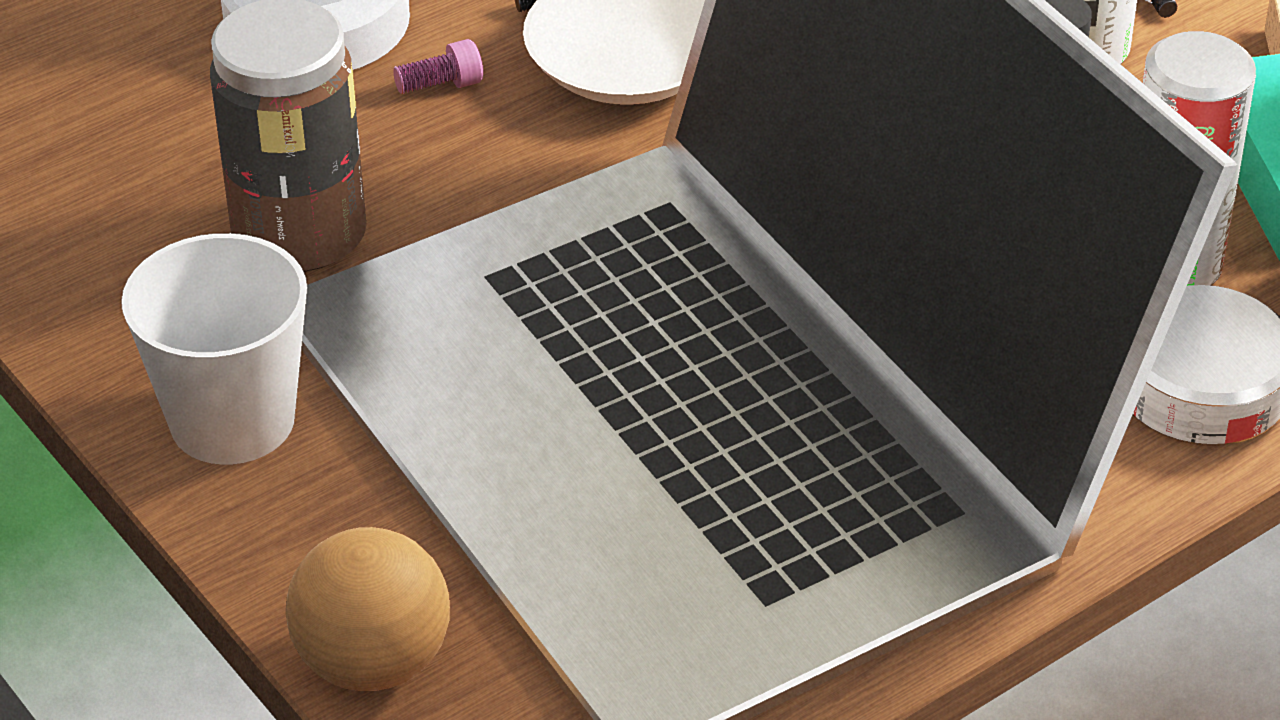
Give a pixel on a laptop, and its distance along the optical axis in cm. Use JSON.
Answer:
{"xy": [789, 349], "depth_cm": 148.1}

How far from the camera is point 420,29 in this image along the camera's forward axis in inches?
66.71

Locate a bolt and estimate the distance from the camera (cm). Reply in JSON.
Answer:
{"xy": [442, 69], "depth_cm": 164.0}

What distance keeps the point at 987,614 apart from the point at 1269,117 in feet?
1.185

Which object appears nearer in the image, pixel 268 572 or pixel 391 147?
pixel 268 572

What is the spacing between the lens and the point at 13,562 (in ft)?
7.748

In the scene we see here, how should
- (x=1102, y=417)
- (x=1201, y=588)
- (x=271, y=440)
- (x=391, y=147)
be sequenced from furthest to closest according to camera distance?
(x=1201, y=588) > (x=391, y=147) > (x=271, y=440) > (x=1102, y=417)

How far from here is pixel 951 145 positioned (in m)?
1.406

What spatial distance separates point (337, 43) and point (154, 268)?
14.6 centimetres

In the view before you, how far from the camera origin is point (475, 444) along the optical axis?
56.54 inches

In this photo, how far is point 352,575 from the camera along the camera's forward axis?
129.5cm

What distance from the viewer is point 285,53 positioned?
146.6cm

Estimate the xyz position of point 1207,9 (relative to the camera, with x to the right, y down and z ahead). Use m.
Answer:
(0.323, -0.199, 1.703)

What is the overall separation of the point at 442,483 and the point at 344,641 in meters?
0.143

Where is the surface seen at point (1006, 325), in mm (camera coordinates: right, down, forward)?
(170, -16, 1390)

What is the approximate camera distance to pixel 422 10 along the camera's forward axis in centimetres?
170.8

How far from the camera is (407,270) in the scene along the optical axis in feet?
5.012

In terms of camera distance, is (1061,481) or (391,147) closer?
(1061,481)

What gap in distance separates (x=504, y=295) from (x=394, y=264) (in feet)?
0.203
